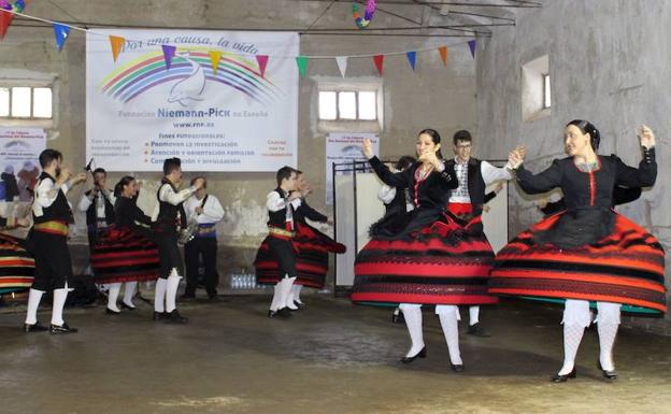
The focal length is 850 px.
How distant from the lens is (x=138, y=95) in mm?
11195

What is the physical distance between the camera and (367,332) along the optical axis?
7078mm

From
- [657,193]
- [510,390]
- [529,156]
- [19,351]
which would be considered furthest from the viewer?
[529,156]

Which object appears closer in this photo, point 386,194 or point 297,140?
point 386,194

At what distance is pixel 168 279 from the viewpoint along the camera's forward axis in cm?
802

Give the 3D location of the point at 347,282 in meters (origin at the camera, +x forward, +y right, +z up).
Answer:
(10.59, 0.15, -0.94)

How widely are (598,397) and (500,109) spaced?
7111 mm

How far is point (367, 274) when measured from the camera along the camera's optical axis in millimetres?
5230

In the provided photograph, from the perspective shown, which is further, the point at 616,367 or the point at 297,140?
the point at 297,140

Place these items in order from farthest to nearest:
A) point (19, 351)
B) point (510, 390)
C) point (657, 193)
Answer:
point (657, 193), point (19, 351), point (510, 390)

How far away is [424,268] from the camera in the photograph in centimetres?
502

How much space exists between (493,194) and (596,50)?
7.33ft

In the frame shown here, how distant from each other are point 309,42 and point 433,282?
24.0ft

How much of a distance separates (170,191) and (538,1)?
487 centimetres

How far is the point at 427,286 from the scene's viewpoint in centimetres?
500

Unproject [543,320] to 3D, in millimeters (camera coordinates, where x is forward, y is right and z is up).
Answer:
(7977, 1959, -1073)

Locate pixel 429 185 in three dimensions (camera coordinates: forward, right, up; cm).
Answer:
(530, 59, 13)

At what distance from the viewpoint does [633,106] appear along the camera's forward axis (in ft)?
24.8

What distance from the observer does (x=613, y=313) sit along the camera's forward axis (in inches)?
189

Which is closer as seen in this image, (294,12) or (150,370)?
(150,370)

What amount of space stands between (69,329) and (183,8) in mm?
5838

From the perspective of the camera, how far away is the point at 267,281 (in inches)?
356

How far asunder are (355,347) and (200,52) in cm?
627
